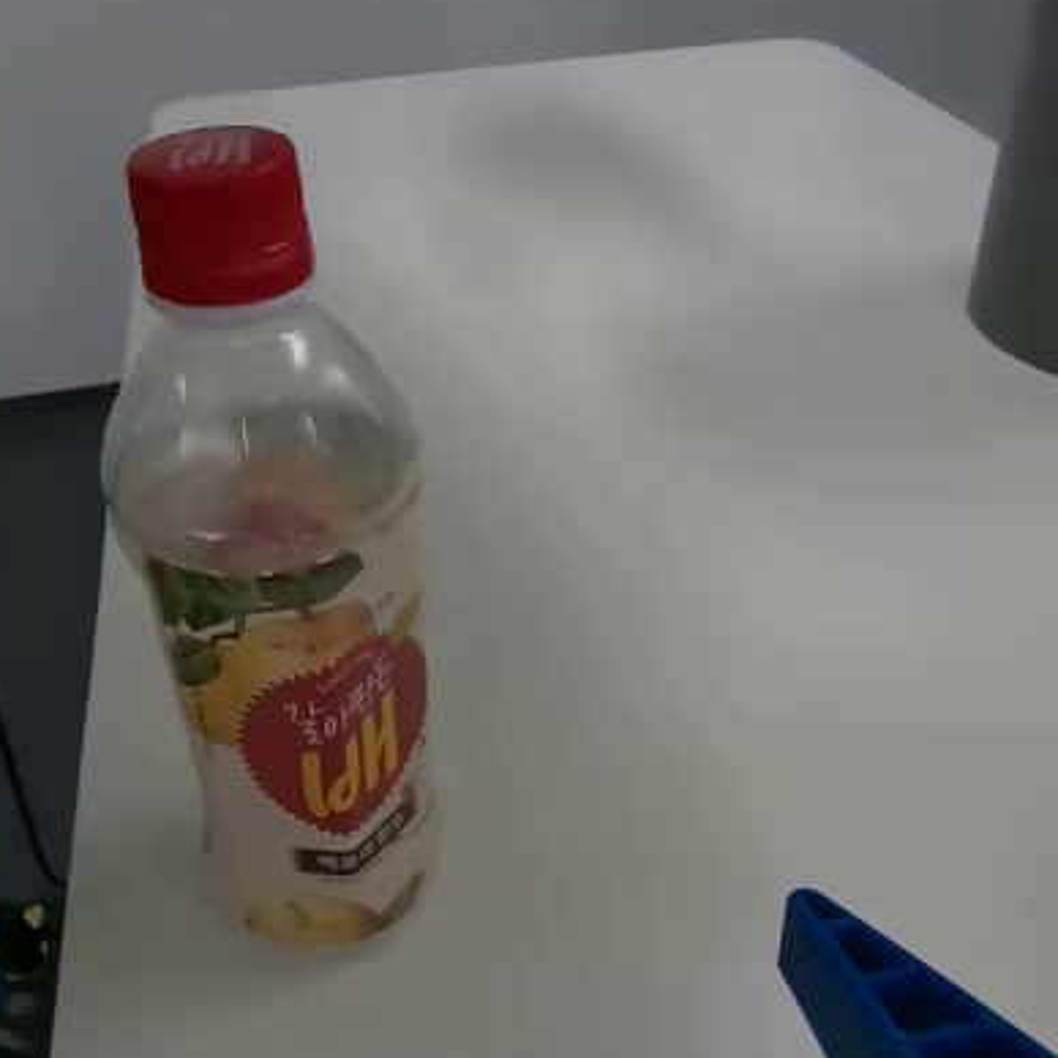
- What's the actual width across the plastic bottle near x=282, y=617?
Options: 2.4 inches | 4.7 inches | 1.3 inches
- 2.4 inches
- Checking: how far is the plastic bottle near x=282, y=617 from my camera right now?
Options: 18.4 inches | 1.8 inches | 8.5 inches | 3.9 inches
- 8.5 inches
